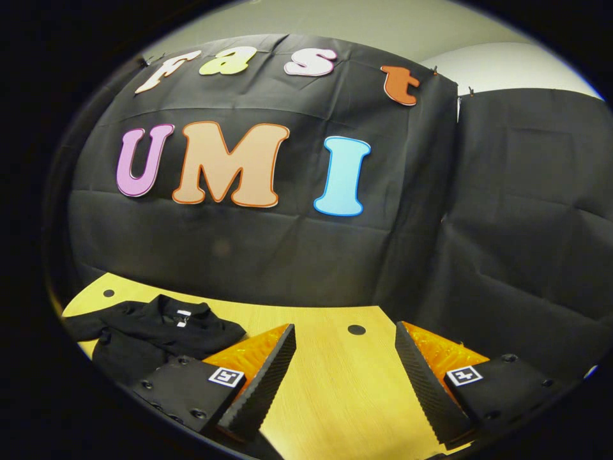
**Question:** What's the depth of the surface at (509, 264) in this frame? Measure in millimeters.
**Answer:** The distance between the lens and the surface at (509, 264) is 461 millimeters.

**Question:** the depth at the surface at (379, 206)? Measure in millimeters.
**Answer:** The surface at (379, 206) lies at roughly 672 millimeters from the camera.

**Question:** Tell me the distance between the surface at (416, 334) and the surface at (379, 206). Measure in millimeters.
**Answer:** The surface at (379, 206) lies at a distance from the surface at (416, 334) of about 621 millimeters.

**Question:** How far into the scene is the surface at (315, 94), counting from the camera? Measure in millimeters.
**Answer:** From the lens, the surface at (315, 94) is about 598 millimeters away.

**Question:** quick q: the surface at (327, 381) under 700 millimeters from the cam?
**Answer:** yes

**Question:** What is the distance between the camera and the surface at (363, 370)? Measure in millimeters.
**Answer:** Along the camera's viewing axis, the surface at (363, 370) is 334 millimeters out.

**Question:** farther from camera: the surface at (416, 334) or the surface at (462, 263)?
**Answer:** Checking the surface at (416, 334) against the surface at (462, 263), the farther from the camera turns out to be the surface at (462, 263).

